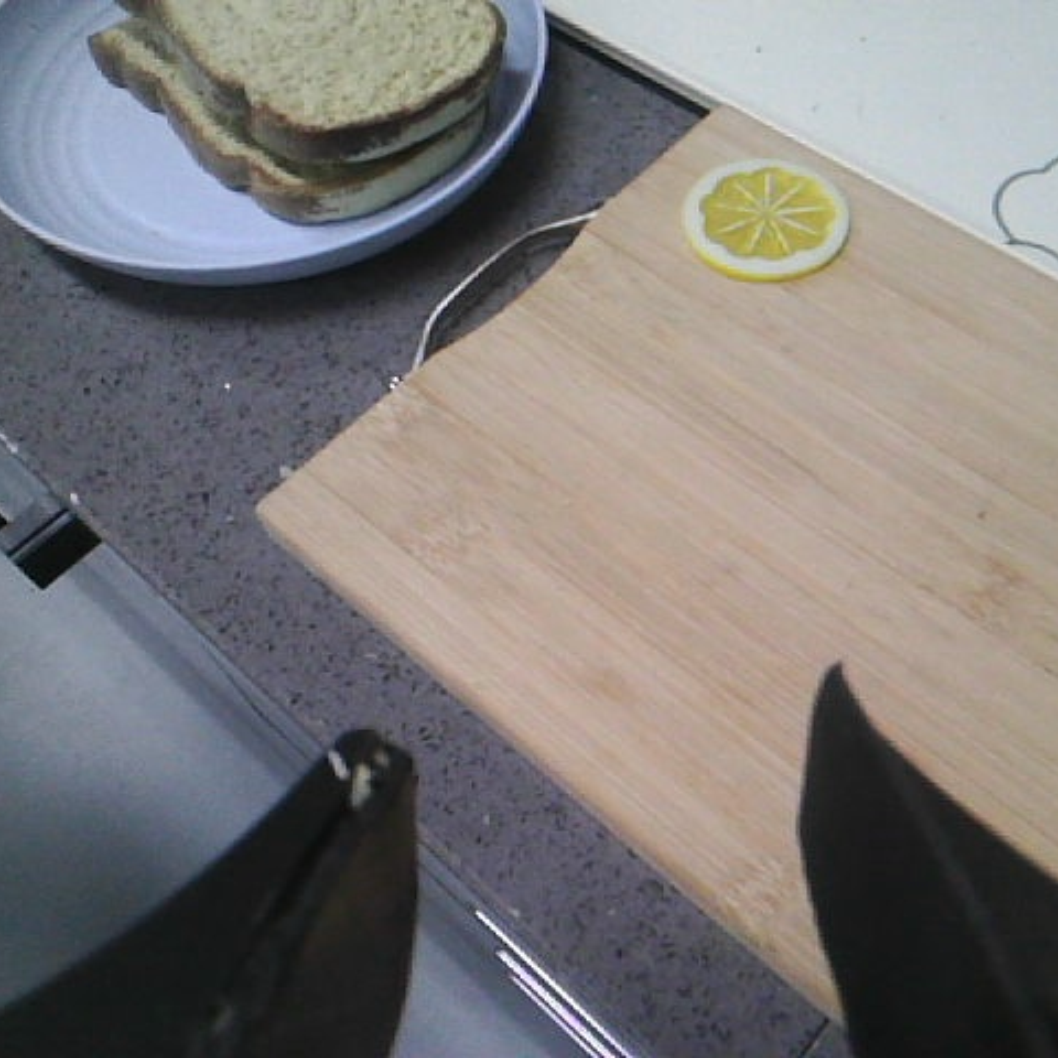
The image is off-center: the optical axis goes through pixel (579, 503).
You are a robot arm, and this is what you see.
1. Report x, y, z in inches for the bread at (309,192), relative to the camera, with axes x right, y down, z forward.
(-3.8, -4.4, 15.5)
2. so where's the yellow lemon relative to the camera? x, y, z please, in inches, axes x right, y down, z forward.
(2.6, -4.0, 15.1)
